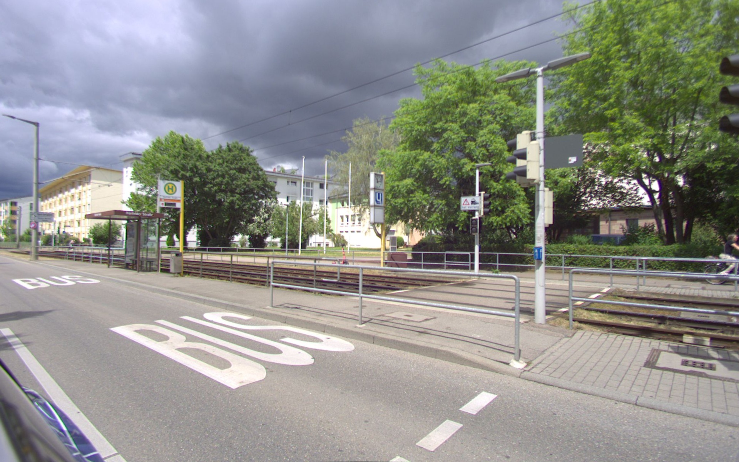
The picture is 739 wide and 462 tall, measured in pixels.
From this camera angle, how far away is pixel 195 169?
119 feet

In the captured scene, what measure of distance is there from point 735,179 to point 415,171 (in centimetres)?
1212

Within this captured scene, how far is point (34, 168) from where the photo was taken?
27255mm

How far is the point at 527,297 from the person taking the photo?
373 inches

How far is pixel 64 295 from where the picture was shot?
1003 cm

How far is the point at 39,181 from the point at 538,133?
1327 inches

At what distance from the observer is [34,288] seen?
11732mm

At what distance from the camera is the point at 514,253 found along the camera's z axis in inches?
699

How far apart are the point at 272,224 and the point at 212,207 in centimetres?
620

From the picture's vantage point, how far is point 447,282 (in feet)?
44.7

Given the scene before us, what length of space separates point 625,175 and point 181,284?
1887 cm

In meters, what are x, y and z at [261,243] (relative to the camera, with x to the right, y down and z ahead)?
(-11.27, 1.51, 42.10)

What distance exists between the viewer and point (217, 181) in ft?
122

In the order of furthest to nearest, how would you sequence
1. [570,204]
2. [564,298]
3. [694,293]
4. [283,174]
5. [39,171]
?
[283,174]
[39,171]
[570,204]
[694,293]
[564,298]

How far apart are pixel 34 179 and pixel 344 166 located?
88.4 feet

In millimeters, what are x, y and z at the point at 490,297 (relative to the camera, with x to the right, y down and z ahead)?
(3116, 1619, 9449)

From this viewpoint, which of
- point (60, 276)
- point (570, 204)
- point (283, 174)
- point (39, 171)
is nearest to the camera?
point (60, 276)

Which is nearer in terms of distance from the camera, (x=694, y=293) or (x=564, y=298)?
(x=564, y=298)

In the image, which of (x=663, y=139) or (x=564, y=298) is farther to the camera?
(x=663, y=139)

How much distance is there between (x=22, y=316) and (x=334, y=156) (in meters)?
37.1

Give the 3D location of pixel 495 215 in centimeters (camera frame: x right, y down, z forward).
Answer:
(567, -61, 1653)

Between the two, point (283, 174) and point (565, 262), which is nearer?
point (565, 262)

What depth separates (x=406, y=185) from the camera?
18.0 metres
